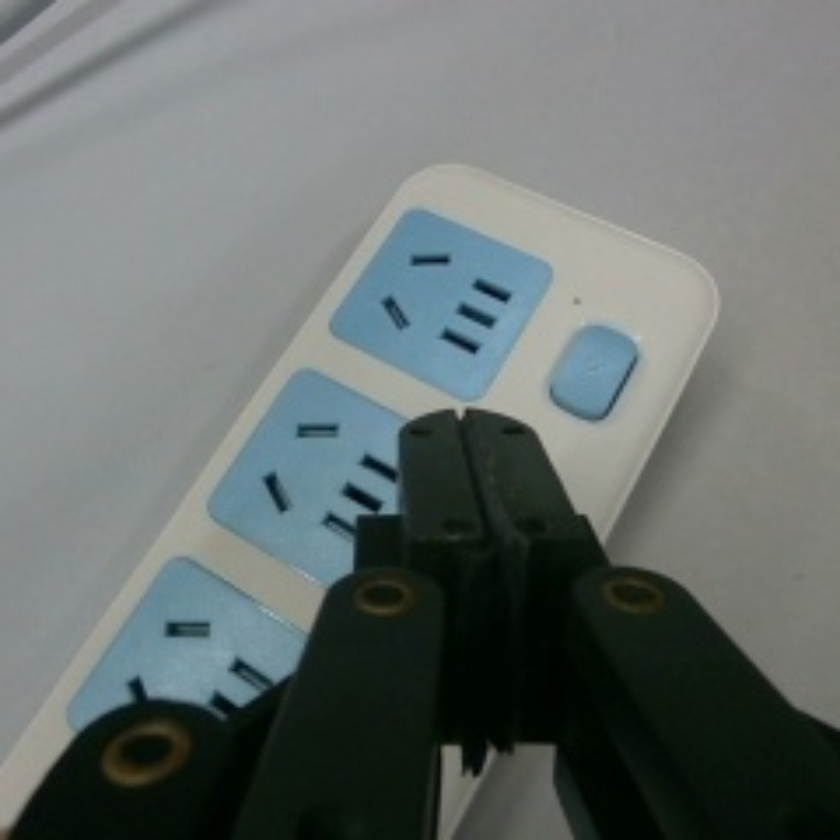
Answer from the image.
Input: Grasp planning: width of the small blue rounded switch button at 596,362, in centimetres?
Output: Around 1.2 centimetres
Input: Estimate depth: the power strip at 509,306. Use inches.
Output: Around 5.9 inches
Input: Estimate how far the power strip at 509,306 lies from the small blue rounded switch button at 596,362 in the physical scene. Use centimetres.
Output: Around 2.1 centimetres
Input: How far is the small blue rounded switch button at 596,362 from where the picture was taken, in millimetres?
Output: Around 143 millimetres
